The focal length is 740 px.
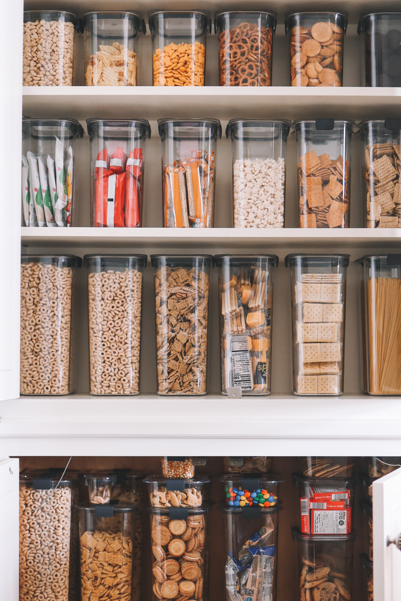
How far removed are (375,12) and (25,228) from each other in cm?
99

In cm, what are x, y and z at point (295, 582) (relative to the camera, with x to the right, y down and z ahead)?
(25, 74, 190)

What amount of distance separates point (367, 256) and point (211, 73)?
0.70 meters

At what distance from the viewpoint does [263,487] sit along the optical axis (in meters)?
1.71

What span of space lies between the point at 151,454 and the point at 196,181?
0.65m

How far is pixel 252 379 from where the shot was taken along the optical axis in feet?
5.73

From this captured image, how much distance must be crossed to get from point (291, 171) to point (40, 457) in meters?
1.01

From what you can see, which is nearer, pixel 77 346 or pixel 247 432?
pixel 247 432

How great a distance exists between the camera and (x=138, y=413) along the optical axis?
171 centimetres

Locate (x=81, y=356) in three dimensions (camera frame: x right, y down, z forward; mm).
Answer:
(-327, 155, 2044)

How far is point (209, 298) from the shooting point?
6.36 ft

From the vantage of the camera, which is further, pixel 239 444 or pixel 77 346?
pixel 77 346

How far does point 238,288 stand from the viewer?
1.78 metres

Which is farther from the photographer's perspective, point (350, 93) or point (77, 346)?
point (77, 346)

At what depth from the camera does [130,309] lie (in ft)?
5.87

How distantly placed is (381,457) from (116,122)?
40.3 inches

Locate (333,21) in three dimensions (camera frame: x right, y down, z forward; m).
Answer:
(0.32, -0.66, 1.80)

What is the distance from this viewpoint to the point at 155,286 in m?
1.82

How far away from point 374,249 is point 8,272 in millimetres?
904

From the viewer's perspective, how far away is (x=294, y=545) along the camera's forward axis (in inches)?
75.7

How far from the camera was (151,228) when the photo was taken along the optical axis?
180 centimetres
